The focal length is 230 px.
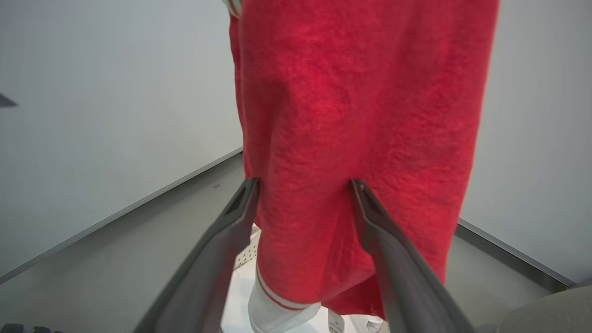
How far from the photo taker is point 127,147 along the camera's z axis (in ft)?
1.527

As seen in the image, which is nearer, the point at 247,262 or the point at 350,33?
the point at 350,33

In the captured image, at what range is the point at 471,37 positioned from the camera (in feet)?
0.273

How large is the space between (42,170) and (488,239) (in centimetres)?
97.3

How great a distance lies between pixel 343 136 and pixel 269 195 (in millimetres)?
43

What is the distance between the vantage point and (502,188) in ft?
1.615

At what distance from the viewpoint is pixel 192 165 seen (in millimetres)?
619

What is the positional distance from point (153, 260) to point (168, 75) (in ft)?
1.371

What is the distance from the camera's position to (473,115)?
0.094 metres

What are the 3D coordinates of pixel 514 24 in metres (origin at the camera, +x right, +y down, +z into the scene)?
(0.377, -0.243, 0.367)

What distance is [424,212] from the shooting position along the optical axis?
109 mm

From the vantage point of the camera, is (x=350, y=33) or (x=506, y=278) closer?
(x=350, y=33)

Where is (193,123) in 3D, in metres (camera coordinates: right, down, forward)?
(-0.253, -0.103, 0.558)

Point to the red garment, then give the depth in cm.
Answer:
[351, 115], 9.2 cm

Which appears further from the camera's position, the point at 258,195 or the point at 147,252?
the point at 147,252

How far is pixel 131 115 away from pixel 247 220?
48.1 cm

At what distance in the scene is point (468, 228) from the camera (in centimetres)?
58.5

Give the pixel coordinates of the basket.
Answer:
[246,255]

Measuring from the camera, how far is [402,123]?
0.336 ft
